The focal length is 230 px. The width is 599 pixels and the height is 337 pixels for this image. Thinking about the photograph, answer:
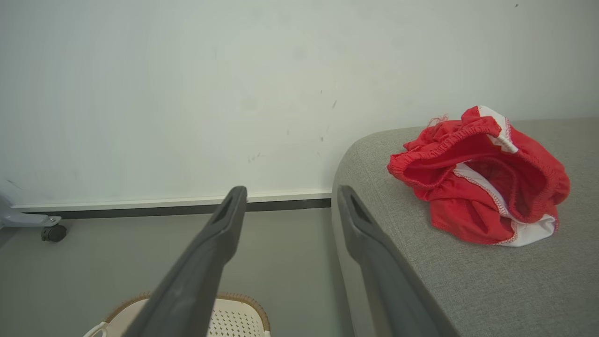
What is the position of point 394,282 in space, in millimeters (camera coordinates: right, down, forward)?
(27, 28, 64)

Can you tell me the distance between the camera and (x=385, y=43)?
1.557 feet

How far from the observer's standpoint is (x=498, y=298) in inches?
7.25

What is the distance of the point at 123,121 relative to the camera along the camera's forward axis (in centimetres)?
57.3

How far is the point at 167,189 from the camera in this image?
703mm

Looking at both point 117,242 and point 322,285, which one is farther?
point 117,242

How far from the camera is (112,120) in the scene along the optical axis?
569 mm

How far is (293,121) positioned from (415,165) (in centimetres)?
39.6

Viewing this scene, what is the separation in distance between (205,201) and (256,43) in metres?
0.48

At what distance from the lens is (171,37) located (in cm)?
46.6

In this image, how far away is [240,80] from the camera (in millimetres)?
519

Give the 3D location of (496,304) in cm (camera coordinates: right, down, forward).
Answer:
(16.7, 10.2, 18.2)

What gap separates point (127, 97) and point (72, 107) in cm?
16.2

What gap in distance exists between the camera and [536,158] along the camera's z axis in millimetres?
196

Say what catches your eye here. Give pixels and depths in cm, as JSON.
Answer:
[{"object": "cream basket", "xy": [234, 318], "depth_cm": 43.0}, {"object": "grey seat", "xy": [469, 281], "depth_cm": 20.2}, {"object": "black caster", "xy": [52, 232], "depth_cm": 66.5}]

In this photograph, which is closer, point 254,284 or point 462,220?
point 462,220

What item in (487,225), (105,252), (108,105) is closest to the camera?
(487,225)

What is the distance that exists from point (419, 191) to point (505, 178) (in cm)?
8.7
